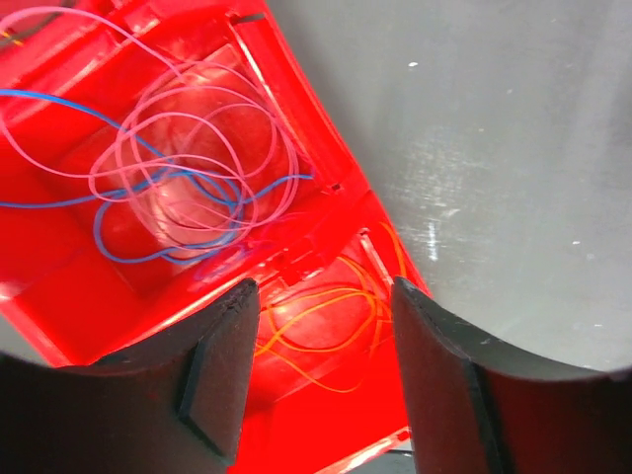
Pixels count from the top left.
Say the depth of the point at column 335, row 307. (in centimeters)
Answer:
27.1
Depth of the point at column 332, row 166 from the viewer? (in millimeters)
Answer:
202
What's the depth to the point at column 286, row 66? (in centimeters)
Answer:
18.8
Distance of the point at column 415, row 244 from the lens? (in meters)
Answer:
0.263
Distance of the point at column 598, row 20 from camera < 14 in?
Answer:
yes
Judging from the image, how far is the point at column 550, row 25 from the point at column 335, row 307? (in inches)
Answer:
8.7
